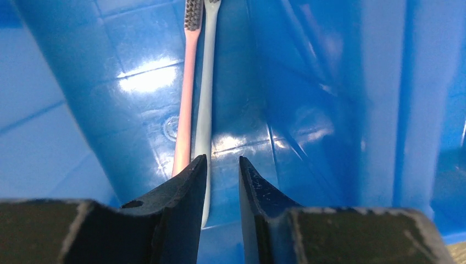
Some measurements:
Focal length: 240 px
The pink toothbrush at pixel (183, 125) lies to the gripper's left.
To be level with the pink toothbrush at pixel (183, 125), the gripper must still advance 2.5 centimetres.
